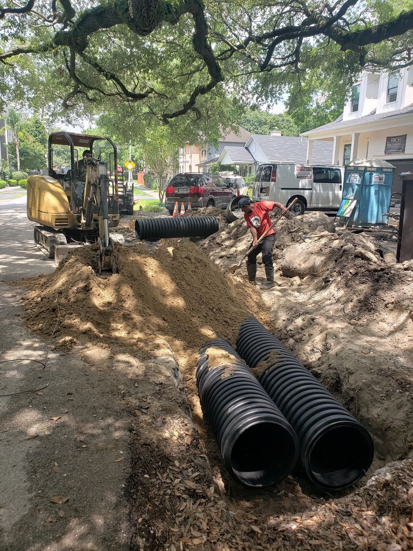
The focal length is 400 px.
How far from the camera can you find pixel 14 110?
22016 mm

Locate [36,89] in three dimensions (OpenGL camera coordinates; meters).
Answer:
(-7.73, 8.42, -18.14)

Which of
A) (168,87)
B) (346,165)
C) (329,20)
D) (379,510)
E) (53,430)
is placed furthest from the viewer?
(168,87)

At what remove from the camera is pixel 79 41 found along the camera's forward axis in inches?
454

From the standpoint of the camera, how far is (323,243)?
28.7 feet

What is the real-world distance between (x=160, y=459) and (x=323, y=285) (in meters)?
5.22

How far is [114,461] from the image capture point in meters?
3.09

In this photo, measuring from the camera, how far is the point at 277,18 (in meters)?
13.2

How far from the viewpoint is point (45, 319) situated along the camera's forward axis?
5820 mm

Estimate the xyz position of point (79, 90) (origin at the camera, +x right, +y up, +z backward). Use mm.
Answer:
(-5266, 7648, -16547)

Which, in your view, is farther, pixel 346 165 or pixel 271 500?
pixel 346 165

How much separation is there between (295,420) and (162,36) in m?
15.0

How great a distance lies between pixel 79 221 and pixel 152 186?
160 ft

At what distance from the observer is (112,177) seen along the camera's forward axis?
18.2 m

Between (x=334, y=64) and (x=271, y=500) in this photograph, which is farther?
(x=334, y=64)

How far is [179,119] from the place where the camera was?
19.2m

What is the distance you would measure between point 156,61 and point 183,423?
14343 mm

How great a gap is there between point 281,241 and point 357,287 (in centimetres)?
449

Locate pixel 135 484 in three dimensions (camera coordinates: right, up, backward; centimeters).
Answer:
(-52, -152, -292)

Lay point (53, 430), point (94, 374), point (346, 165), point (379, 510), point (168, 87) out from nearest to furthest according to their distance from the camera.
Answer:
point (379, 510), point (53, 430), point (94, 374), point (346, 165), point (168, 87)

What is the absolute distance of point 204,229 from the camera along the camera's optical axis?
33.1 ft

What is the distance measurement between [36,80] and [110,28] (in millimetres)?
5384

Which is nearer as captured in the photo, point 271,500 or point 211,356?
point 271,500
